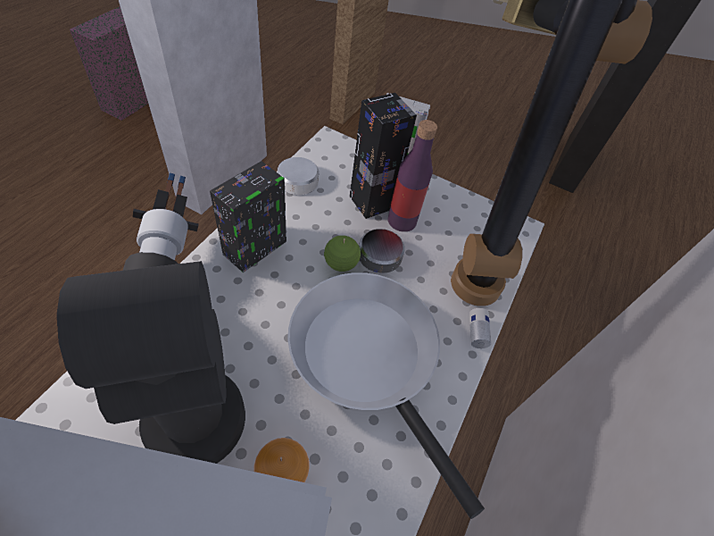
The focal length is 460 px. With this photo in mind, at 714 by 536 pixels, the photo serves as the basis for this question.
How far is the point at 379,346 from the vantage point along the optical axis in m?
0.759

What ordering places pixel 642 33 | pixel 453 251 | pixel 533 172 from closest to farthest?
pixel 642 33 → pixel 533 172 → pixel 453 251

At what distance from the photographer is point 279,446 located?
0.593 m

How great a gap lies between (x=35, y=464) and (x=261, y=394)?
51.4cm

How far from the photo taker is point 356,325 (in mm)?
777

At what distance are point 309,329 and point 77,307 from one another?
41.3 centimetres

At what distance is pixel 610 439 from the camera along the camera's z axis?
803 mm

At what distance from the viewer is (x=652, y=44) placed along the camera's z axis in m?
1.789

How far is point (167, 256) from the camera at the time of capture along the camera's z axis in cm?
68.3

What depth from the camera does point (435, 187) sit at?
39.72 inches

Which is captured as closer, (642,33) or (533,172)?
(642,33)

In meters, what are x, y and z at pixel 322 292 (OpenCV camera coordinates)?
(-0.058, 0.041, 0.777)

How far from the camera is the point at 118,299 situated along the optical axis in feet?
1.298

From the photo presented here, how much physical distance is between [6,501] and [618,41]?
692 millimetres

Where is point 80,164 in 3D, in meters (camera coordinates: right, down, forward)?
(-1.286, -0.480, 2.144)

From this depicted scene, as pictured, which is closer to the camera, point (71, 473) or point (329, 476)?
point (71, 473)

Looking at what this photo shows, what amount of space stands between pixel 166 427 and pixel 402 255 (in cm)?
47.5

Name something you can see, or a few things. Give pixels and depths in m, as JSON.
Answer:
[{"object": "can", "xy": [381, 250], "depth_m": 0.840}, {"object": "box", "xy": [380, 152], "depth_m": 0.798}, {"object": "battery", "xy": [479, 328], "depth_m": 0.767}]
